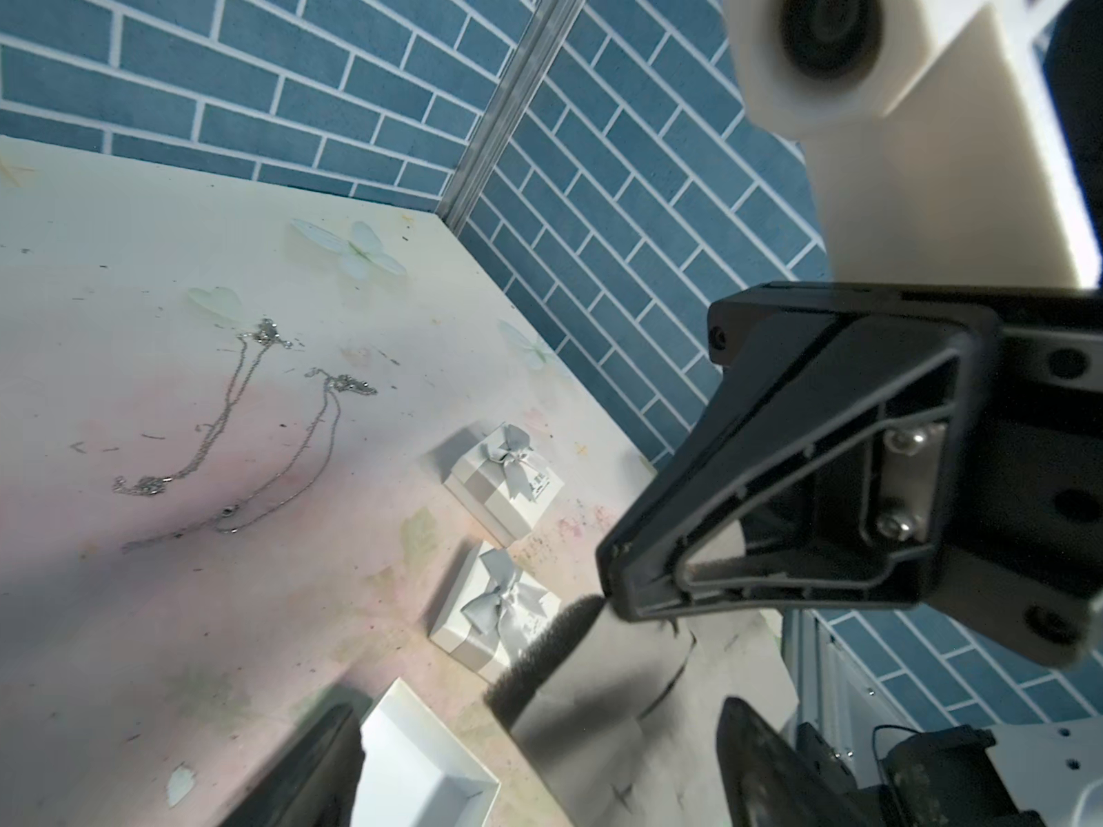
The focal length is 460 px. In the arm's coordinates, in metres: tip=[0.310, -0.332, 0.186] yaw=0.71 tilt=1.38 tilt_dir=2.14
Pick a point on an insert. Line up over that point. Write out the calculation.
Insert: at (606, 688)
Spot straight below the gripper: (537, 706)
Offset right in the image: about 0.012 m
Offset up in the image: about 0.003 m
Image right, in the arm's axes = (cos(yaw), sin(yaw)) = (cos(0.71), sin(0.71)) = (0.758, 0.652)
Image up, in the arm's axes = (-sin(yaw), cos(yaw)) = (-0.652, 0.758)
Move = offset right * image right + offset up * image up = 0.012 * (0.758, 0.652) + 0.003 * (-0.652, 0.758) = (0.007, 0.010) m
New position = tip + move = (0.310, -0.332) + (0.007, 0.010) = (0.317, -0.322) m
Distance to move = sqrt(0.007^2 + 0.010^2) = 0.012 m
Lined up before moving (within 0.02 m)? 0.012 < 0.02, so yes
